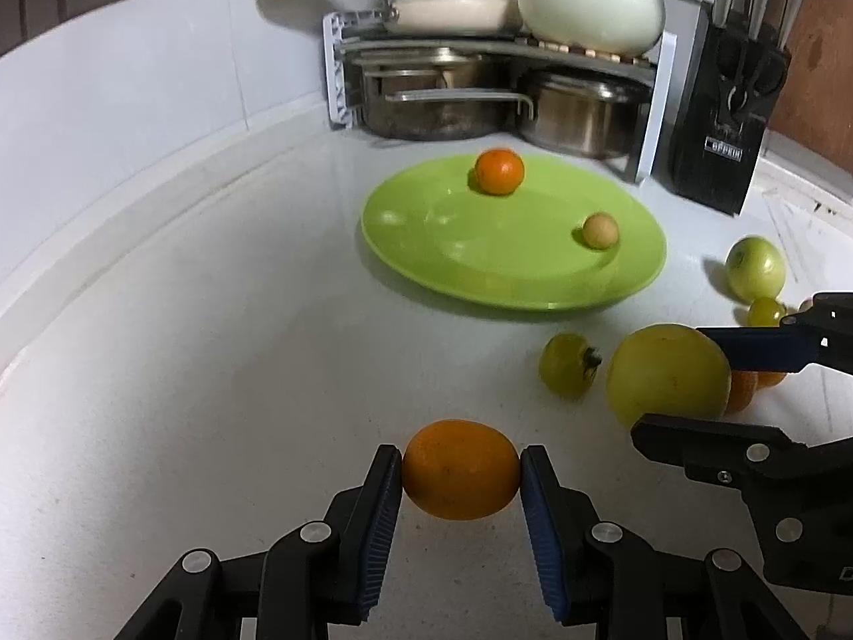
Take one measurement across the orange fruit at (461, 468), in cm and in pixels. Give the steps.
Actual span ≈ 3.0 cm
Edge pixels: (461, 419), (461, 520)
Span in the image = 520 − 419 = 101 px
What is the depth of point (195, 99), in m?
0.296
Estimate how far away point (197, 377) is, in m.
0.194
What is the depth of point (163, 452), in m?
0.161
